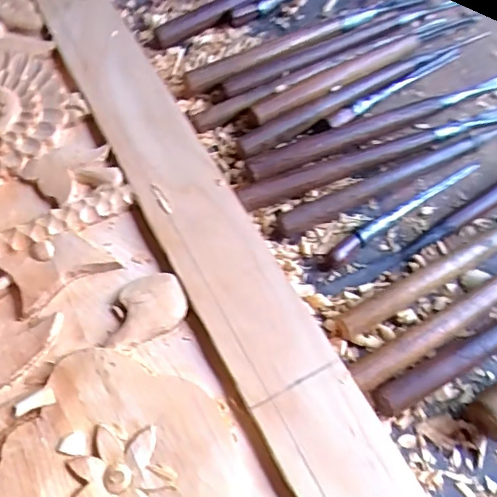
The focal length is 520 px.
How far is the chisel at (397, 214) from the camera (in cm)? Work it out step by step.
Edges: (321, 269), (475, 162)
True size ≈ 13.0 cm
Size in the image = sqrt((475 - 321)^2 + (269 - 162)^2) = 188 px
Distance = focal length * true size / size in the image = 520 * 13.0 / 188 = 36.0 cm
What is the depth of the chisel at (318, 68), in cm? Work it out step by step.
Edges: (195, 126), (471, 16)
True size ≈ 24.2 cm
Size in the image = sqrt((471 - 195)^2 + (126 - 16)^2) = 297 px
Distance = focal length * true size / size in the image = 520 * 24.2 / 297 = 42.4 cm
